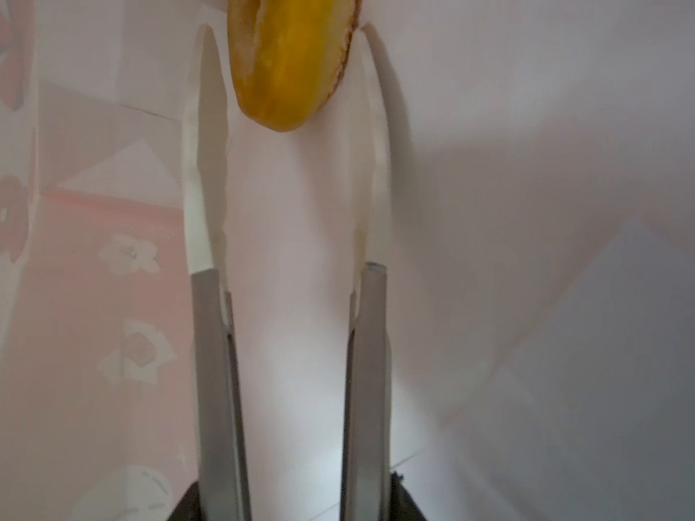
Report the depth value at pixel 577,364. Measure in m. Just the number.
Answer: 0.109
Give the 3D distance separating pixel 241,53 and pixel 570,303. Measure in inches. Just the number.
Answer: 5.9
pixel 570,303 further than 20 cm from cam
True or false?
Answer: false
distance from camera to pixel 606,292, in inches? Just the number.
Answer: 4.1
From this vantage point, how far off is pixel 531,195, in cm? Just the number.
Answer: 11.6
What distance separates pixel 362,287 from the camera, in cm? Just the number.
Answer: 10.5
